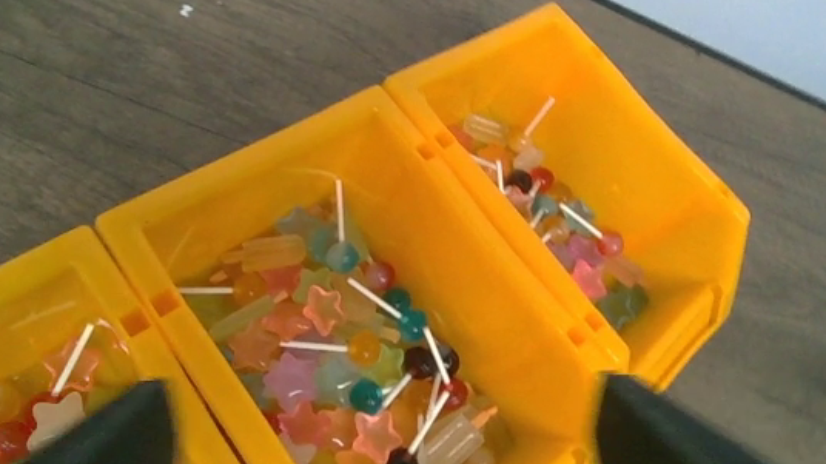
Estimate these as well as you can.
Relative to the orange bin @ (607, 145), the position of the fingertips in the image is lower.
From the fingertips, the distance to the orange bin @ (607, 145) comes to 250 millimeters.
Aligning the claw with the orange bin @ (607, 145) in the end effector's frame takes 115 millimeters right and 36 millimeters down.
